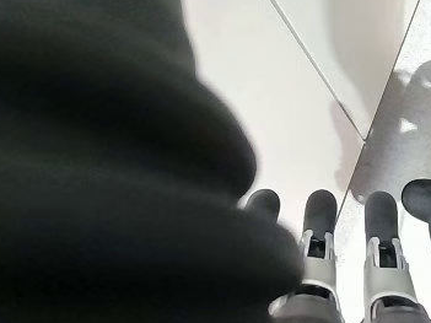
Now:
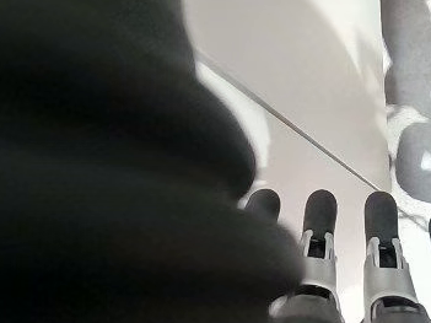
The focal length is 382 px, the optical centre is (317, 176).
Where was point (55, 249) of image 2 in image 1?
on the gripper
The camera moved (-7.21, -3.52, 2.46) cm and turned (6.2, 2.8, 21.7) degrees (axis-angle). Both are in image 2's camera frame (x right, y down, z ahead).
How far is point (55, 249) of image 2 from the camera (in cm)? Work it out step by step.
Same point in image 1: it moves with the camera, so can't triangulate
Estimated depth ~ 4.6 cm
